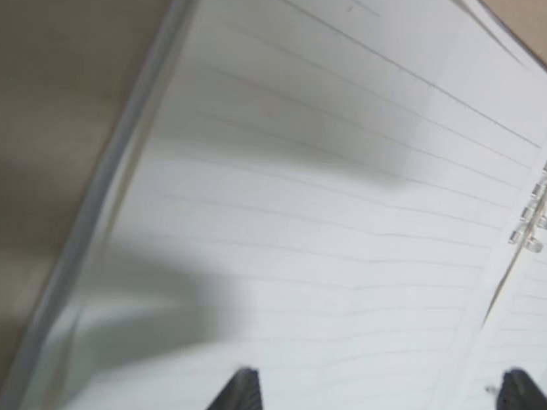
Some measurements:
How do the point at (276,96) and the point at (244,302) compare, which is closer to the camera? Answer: the point at (276,96)
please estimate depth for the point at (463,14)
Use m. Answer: 0.106 m
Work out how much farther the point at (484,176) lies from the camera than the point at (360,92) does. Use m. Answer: 0.039 m
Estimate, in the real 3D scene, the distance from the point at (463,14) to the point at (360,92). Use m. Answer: 0.038 m
